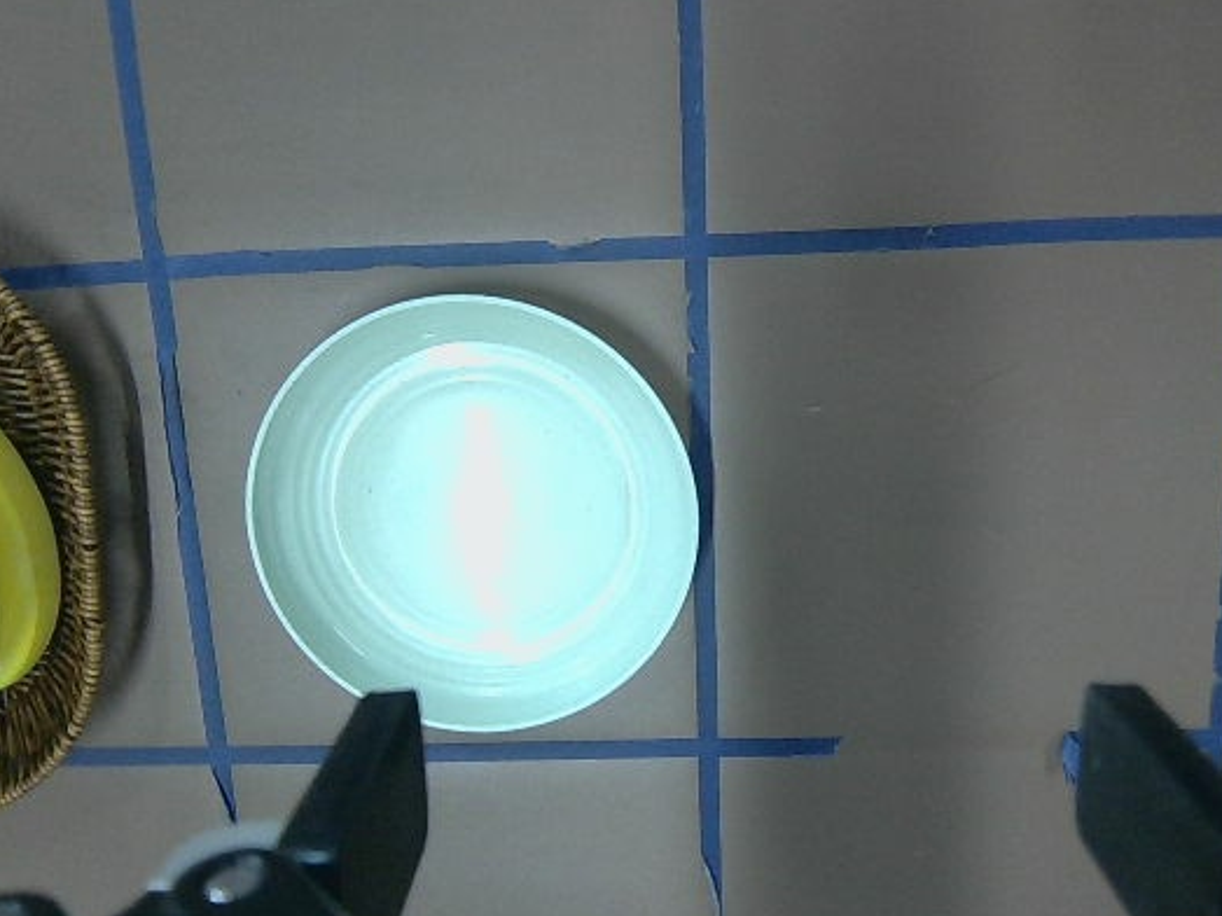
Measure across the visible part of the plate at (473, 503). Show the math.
Real span ≈ 19.9 cm
Opposite edges: (261, 424), (683, 597)
Span in pixels = √((683 − 261)² + (597 − 424)²) = 456 px
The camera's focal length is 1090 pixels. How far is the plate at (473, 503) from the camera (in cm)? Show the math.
Depth = focal length × real span / span in pixels = 1090 × 19.9 / 456 = 47.6 cm
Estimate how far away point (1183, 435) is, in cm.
48.2
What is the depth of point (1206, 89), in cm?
45.0
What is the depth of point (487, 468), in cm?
49.2
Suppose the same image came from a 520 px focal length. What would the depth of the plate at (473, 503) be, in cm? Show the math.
Depth = focal length × real span / span in pixels = 520 × 19.9 / 456 = 22.7 cm
